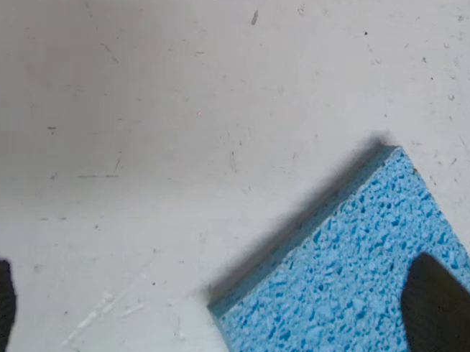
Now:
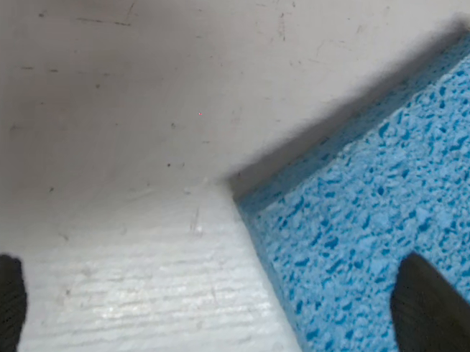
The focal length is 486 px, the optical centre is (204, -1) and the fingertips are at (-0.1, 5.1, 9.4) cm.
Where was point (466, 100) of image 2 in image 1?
[382, 203]
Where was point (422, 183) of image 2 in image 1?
[355, 277]
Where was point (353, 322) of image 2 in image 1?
out of view
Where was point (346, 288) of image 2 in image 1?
out of view
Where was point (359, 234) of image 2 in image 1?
[307, 326]
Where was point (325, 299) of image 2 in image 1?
out of view
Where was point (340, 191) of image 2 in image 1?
[287, 291]
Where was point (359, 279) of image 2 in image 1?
out of view
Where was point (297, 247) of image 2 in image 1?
[257, 341]
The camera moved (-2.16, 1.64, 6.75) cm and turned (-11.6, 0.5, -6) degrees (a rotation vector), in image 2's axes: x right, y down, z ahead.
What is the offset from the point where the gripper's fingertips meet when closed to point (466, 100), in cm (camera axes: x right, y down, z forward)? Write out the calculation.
Match in image 1: (382, 203)
Lens distortion: small
Corrected for the turn = (382, 203) rotated by (11.6, -0.5, 6) degrees = (350, 110)
Disparity in x = 350 - 466 = -116 px
Pixels from centre = 350 - 204 = 146 px
Depth = (focal length × move right - pixels from centre × move ahead) / disparity = (486 × (-2.16) - 146 × 6.75) / (-116) = (-1049.76 - 985.5) / (-116) = -2035.26 / (-116) = 17.5 cm
Right of the camera ≈ 9.4 cm
Down from the camera ≈ 3.4 cm
From the fingertips = (right, down, depth) - fingertips = (9.4, 3.4, 17.5) - (-0.1, 5.1, 9.4) = (9.5, -1.7, 8.1) cm
Between the fingers? no
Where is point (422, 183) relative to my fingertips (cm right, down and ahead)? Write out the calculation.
Match in image 1: (355, 277)
Lens distortion: small
Corrected for the turn = (355, 277) rotated by (11.6, -0.5, 6) degrees = (315, 170)
Disparity in x = 315 - 422 = -107 px
Pixels from centre = 315 - 204 = 111 px
Depth = (focal length × move right - pixels from centre × move ahead) / disparity = (486 × (-2.16) - 111 × 6.75) / (-107) = (-1049.76 - 749.25) / (-107) = -1799.01 / (-107) = 16.8 cm
Right of the camera ≈ 7.6 cm
Down from the camera ≈ 6.0 cm
From the fingertips = (right, down, depth) - fingertips = (7.6, 6.0, 16.8) - (-0.1, 5.1, 9.4) = (7.7, 0.9, 7.4) cm
Between the fingers? no
